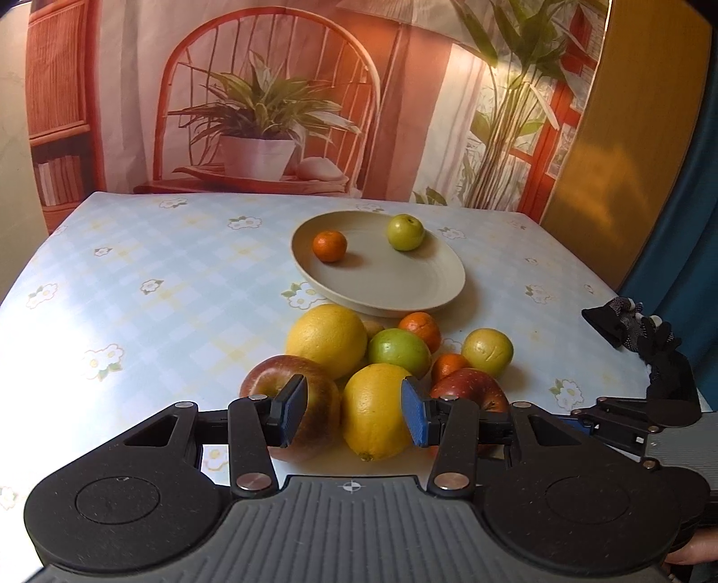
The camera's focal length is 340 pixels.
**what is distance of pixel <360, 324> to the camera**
Around 24.6 centimeters.

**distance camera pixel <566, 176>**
Its depth is about 69.1 centimeters.

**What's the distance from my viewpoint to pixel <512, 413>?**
Roughly 8.9 centimeters from the viewpoint.

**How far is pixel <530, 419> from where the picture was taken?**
8.5 centimeters.

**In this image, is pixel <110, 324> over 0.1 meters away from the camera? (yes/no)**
yes

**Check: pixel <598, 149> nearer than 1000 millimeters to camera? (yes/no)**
yes

